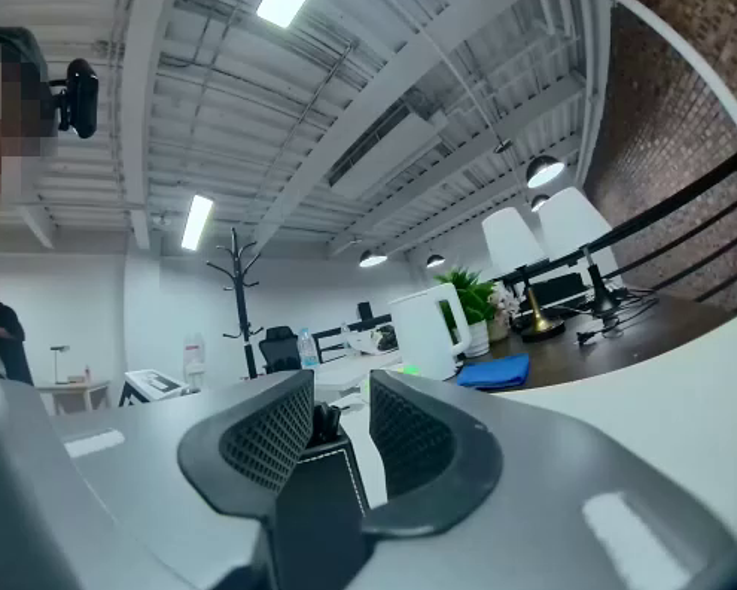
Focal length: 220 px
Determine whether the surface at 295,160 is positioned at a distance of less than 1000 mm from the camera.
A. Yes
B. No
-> B.
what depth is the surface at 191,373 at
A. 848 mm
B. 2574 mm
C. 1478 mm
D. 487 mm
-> B.
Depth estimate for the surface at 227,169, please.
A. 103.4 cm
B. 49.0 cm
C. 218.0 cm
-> C.
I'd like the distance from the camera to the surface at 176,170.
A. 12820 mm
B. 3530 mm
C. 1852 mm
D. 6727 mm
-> C.
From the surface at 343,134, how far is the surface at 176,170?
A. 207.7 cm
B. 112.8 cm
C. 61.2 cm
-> A.
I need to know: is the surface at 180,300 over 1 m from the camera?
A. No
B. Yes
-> B.
